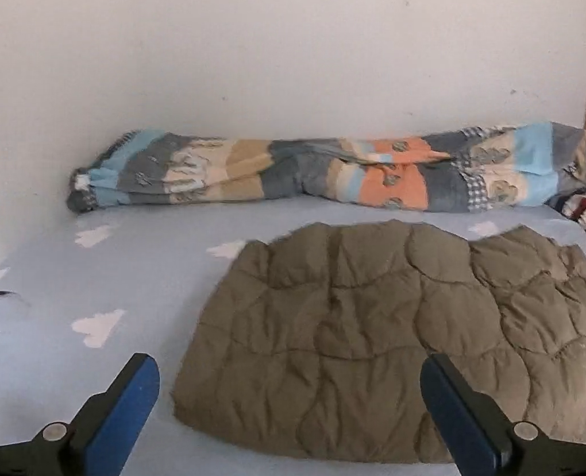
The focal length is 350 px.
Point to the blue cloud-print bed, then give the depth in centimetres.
(155, 289), 56.5 centimetres
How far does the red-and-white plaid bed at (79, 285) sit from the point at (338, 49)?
no red-and-white plaid bed in view
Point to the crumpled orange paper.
not visible
